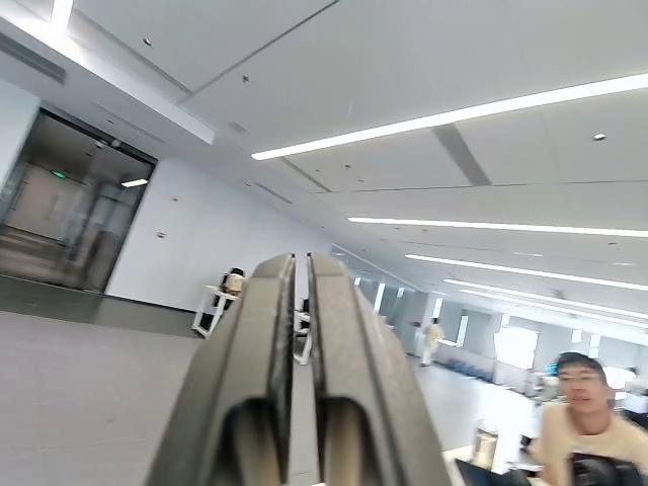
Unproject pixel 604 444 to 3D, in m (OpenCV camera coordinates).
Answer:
(0.903, 0.599, 0.956)

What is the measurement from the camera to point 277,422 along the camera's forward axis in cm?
5.5

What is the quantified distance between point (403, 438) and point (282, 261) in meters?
0.050

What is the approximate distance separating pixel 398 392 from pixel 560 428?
1.423m

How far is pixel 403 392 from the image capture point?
0.169ft

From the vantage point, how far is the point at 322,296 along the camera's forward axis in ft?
0.220

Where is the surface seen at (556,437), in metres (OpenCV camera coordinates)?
(0.820, 0.632, 1.059)

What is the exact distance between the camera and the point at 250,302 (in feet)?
0.223

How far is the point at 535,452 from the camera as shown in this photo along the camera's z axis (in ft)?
3.740

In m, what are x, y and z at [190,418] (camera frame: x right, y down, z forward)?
(-0.021, 0.026, 0.049)

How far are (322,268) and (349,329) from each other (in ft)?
0.065

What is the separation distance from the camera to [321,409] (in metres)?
0.053

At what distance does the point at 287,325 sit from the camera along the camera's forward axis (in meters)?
0.066

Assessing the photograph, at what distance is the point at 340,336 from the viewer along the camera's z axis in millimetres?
59

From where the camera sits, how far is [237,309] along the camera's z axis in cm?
6.7
